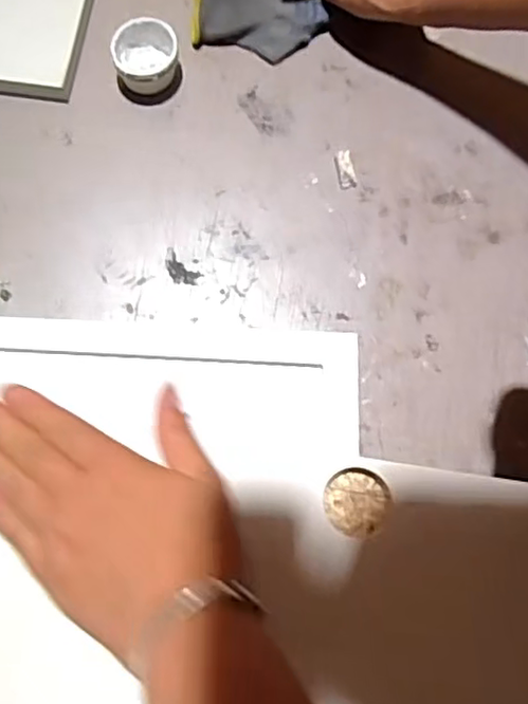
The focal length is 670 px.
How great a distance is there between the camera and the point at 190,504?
32.1cm

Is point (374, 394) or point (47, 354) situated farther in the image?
point (374, 394)

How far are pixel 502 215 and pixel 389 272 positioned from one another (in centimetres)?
10.5

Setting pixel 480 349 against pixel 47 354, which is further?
pixel 480 349

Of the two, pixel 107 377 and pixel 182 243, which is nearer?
pixel 107 377

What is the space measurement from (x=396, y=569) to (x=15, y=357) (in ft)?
0.812

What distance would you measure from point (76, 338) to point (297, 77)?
347 millimetres

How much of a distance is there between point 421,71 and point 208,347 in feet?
1.172

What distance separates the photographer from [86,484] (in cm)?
32.2

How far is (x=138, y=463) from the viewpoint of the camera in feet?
1.084

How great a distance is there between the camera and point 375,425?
1.823 ft

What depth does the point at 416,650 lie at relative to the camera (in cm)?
36.3

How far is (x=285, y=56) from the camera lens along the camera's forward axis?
0.607 m

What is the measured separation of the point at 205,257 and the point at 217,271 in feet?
0.053

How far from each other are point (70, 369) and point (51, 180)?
244 millimetres

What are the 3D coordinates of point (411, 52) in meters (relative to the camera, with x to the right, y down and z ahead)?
(0.130, -0.270, 0.605)

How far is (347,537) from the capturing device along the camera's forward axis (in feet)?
1.167

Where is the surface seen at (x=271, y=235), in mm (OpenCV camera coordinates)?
(5, -102, 580)

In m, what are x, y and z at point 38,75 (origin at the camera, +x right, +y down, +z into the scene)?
(-0.204, -0.252, 0.569)

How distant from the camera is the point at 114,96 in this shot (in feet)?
1.943

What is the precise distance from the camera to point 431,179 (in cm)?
59.7
